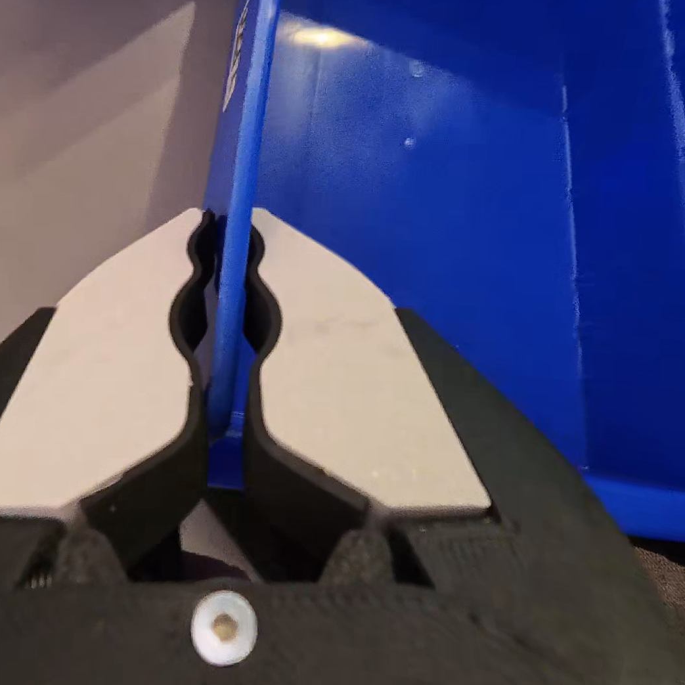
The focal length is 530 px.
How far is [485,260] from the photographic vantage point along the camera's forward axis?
0.27m

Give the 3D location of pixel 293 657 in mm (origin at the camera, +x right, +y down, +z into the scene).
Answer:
(-5, 27, 52)

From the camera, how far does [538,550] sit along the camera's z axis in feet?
0.23

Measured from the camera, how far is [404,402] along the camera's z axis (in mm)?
82

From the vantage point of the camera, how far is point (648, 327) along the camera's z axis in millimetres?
257

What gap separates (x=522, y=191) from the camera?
0.917 feet

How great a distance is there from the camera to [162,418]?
7.2cm

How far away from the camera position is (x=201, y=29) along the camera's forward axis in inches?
8.79

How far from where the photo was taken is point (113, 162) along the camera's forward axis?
205mm

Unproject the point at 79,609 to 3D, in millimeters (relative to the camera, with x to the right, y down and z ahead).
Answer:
(-25, 25, 50)

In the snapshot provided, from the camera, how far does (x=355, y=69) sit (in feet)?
0.80
